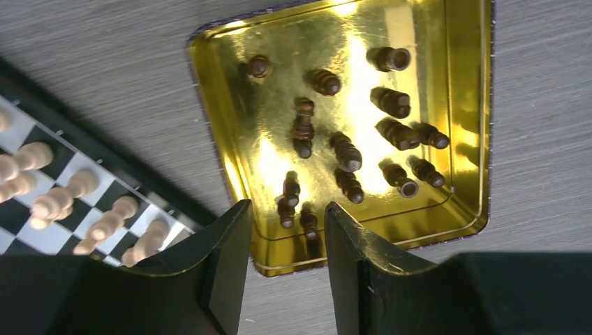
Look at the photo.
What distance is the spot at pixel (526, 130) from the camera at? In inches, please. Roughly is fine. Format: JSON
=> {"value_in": 10}
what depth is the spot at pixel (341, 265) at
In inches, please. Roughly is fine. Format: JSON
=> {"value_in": 4}
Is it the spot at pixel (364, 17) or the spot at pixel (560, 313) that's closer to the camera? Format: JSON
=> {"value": "spot at pixel (560, 313)"}
